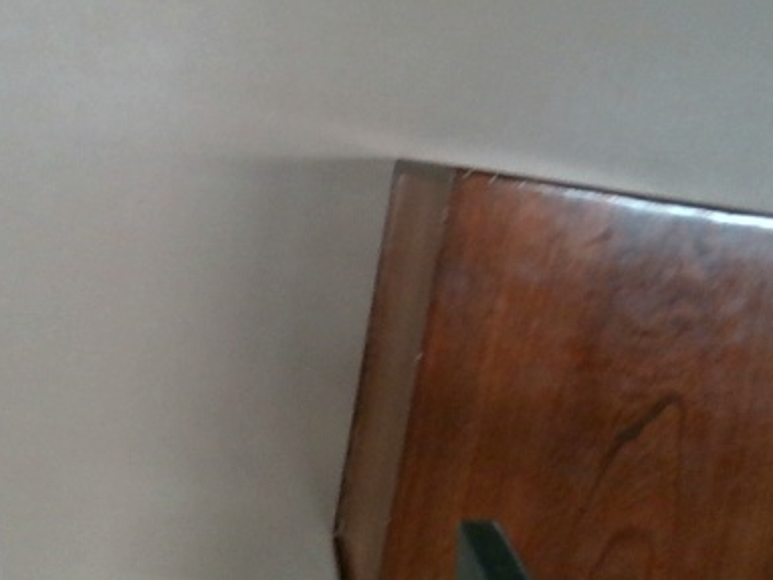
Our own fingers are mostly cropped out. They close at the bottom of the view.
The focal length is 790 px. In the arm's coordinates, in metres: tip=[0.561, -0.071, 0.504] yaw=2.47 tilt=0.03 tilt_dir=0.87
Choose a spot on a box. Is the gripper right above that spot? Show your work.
Box: at (592, 419)
Spot straight below the gripper: (264, 269)
Gap right in the image ~ 0.199 m
Gap up in the image ~ -0.068 m
Image right, in the arm's axes = (cos(yaw), sin(yaw)) = (cos(2.47), sin(2.47)) = (-0.783, 0.622)
Image up, in the arm's axes = (-sin(yaw), cos(yaw)) = (-0.622, -0.783)
Move = gap right * image right + gap up * image up = 0.199 * (-0.783, 0.622) + (-0.068) * (-0.622, -0.783) = (-0.114, 0.177) m
Goal = tip + move = (0.561, -0.071) + (-0.114, 0.177) = (0.447, 0.106) m
Distance to move = sqrt((-0.114)**2 + 0.177**2) = 0.211 m
Lined up (within 0.02 m)? 0.211 >= 0.02, so no
